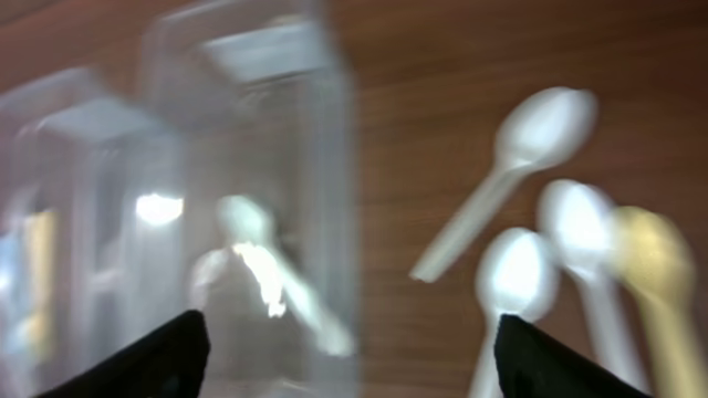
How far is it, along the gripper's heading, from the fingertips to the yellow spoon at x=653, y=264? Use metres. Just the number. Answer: 0.116
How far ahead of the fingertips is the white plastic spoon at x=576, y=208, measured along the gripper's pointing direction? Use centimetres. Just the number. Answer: 14.6
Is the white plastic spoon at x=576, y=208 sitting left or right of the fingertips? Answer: right
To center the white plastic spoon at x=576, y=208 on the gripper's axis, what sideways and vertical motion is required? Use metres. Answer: 0.152 right / 0.036 down
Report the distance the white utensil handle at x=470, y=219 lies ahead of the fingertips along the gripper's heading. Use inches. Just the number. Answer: 6.3
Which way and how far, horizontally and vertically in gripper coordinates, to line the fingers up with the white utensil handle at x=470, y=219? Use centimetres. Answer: 8.7 right / 5.2 down
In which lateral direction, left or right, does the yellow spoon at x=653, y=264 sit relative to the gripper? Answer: right
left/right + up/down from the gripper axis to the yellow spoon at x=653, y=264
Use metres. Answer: 0.190 right / 0.060 down
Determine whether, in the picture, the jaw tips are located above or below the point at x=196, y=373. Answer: above
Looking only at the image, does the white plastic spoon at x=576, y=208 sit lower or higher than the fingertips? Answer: higher
